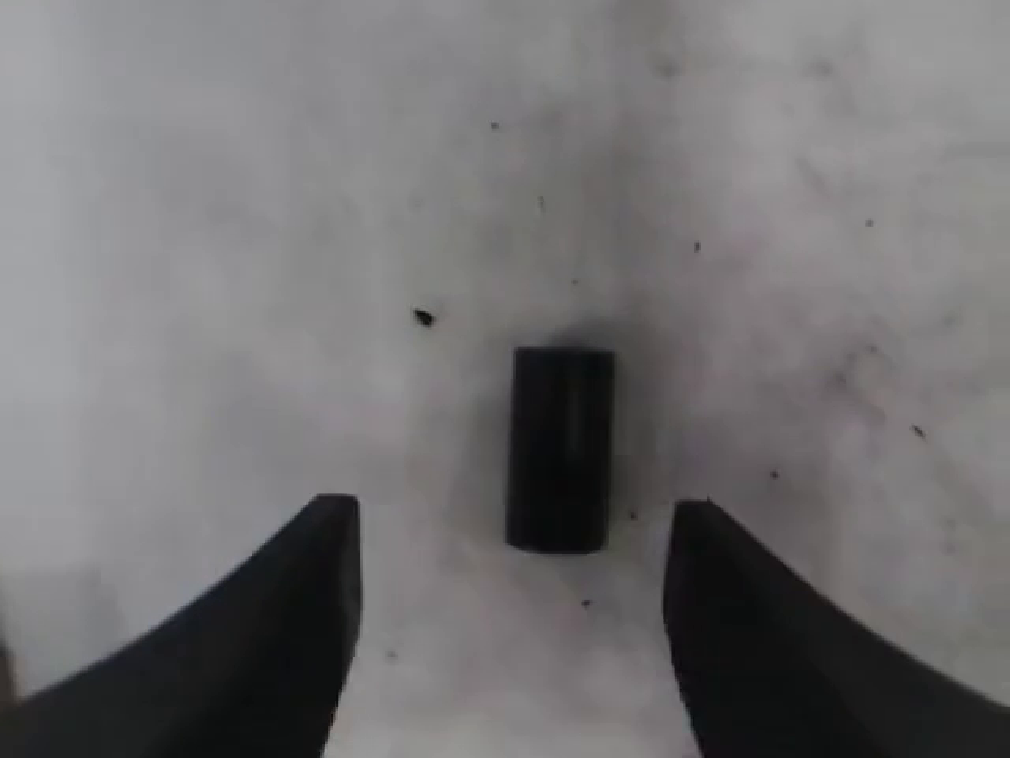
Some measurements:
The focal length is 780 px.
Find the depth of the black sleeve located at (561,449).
5.2 inches or so.

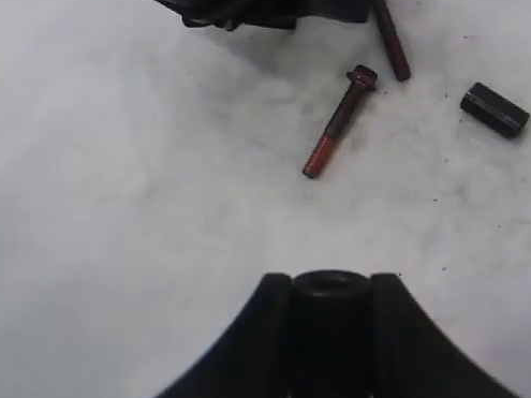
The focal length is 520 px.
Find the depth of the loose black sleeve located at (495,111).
11.2 inches or so.

